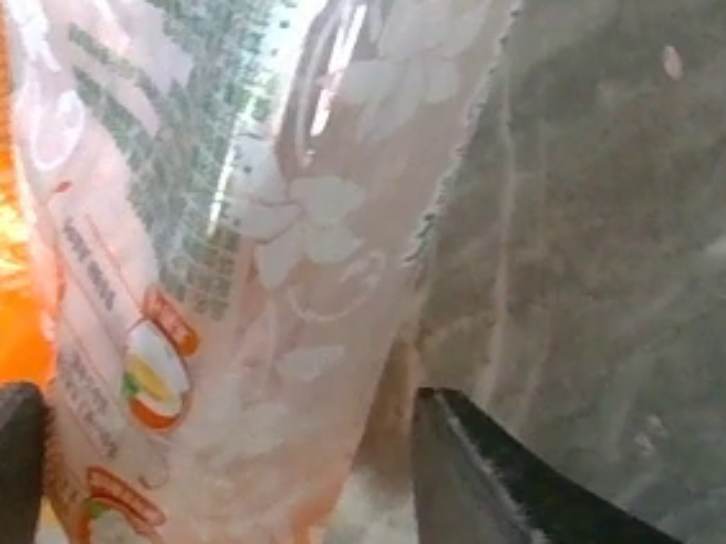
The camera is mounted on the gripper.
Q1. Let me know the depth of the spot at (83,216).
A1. 0.123 m.

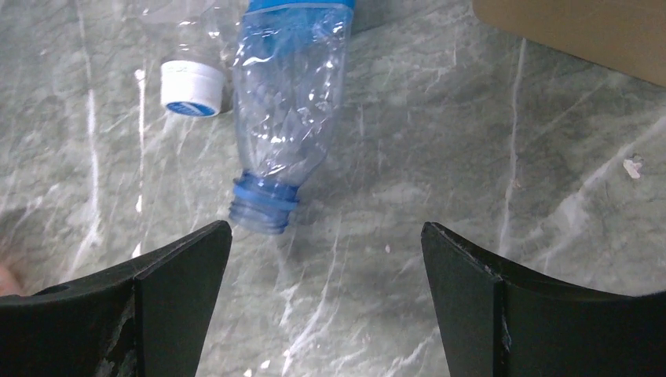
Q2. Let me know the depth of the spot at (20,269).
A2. 0.218 m.

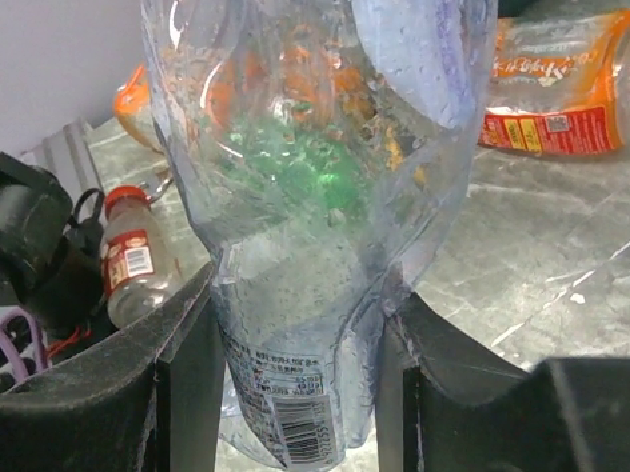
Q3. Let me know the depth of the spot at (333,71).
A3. 0.085 m.

